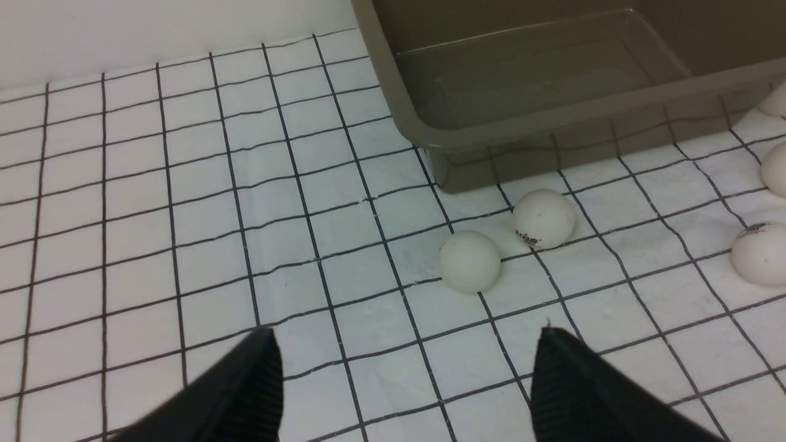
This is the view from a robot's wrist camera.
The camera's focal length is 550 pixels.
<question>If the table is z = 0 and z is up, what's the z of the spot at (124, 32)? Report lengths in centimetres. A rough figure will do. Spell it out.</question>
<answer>Four centimetres</answer>
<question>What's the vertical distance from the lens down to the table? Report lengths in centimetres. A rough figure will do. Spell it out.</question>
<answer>Thirty-three centimetres</answer>
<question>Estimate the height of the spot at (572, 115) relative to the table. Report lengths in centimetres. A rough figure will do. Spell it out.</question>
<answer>Nine centimetres</answer>
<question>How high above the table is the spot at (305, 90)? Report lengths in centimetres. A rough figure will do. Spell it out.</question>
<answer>Zero centimetres</answer>
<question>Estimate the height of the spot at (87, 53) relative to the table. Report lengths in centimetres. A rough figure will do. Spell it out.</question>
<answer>Two centimetres</answer>
